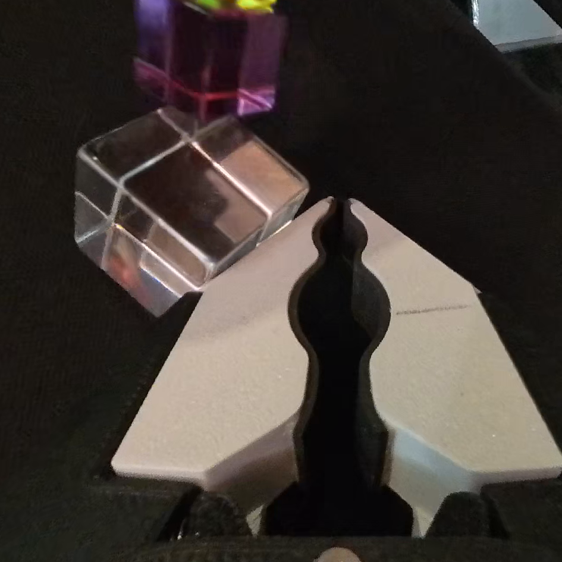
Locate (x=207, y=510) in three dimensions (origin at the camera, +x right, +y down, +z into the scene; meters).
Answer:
(-0.008, 0.028, 0.064)

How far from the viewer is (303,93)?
185mm

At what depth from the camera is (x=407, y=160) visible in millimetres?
196

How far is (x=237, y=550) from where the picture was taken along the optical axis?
56mm

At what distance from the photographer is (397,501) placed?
144 mm

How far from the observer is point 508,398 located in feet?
0.23

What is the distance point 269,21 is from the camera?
0.325ft

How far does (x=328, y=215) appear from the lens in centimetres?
12.3

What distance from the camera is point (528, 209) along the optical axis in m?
0.22

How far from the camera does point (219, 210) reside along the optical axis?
0.358ft
